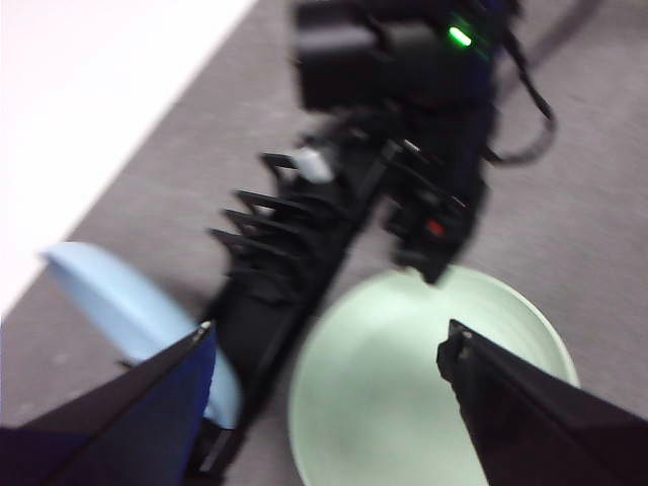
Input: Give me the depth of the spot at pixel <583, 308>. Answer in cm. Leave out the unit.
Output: 32.8
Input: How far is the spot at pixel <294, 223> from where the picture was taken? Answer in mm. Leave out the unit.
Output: 413
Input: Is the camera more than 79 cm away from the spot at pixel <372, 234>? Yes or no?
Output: no
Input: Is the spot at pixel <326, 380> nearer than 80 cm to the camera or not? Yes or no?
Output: yes
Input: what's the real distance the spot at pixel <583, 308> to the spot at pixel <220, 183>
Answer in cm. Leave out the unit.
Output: 45.6
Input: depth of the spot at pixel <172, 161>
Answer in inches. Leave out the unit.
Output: 27.9
